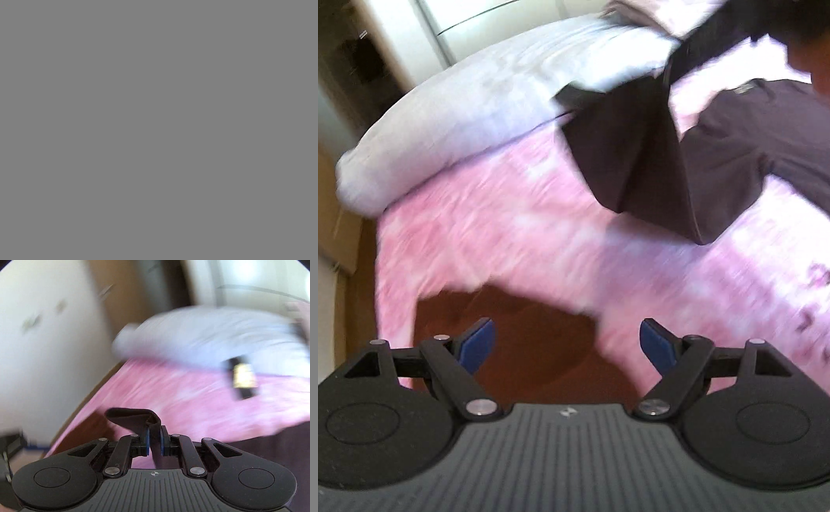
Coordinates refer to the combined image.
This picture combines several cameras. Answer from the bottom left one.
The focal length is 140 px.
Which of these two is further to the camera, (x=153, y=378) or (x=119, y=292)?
(x=119, y=292)

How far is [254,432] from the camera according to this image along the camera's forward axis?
28.0 cm

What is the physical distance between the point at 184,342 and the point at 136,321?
171.9 centimetres

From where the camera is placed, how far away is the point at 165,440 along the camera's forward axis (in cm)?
9.7

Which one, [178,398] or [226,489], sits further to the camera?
[178,398]

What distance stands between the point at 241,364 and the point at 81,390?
1413 millimetres

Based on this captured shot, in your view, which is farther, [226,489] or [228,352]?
[228,352]

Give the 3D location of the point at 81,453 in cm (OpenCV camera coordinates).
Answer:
(-4.2, 3.6, 7.3)

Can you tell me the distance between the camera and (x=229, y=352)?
0.458 m

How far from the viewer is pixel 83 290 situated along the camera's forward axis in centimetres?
112.3

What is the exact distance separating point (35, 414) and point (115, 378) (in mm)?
965

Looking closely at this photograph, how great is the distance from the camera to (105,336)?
1566 millimetres

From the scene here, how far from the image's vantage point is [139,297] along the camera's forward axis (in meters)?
1.897

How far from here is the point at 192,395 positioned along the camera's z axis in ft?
1.377

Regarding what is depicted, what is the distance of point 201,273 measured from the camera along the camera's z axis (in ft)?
4.060

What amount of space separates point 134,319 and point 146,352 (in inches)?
62.78

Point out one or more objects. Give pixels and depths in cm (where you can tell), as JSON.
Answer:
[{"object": "yellow label", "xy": [243, 378], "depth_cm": 40.2}, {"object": "dark garment", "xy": [135, 420]}]

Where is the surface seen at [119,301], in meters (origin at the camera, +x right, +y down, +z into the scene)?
(-0.438, -1.200, 1.574)
